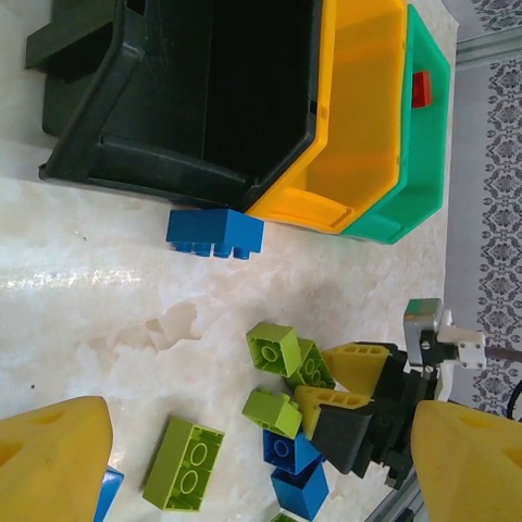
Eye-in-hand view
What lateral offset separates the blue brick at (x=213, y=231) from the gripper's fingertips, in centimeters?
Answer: left 2.6
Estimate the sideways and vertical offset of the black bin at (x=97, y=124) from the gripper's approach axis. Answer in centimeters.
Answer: left 6.1 / up 4.9
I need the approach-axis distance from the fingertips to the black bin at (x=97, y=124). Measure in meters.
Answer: 0.095
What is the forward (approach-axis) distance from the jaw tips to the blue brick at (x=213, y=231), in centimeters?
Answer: 14.7
